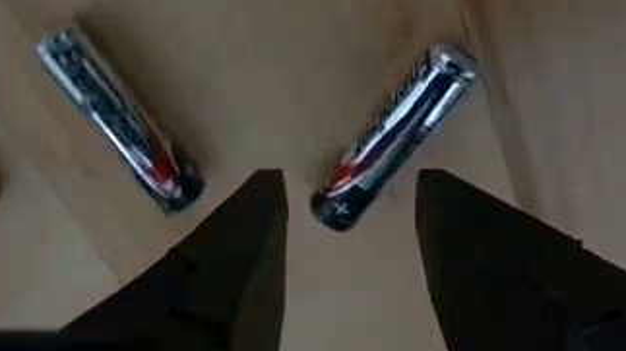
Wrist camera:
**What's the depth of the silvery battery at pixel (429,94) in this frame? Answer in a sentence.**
The silvery battery at pixel (429,94) lies at roughly 11.2 cm from the camera.

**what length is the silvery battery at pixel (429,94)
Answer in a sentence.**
Tip to tip, the silvery battery at pixel (429,94) measures about 4.3 cm.

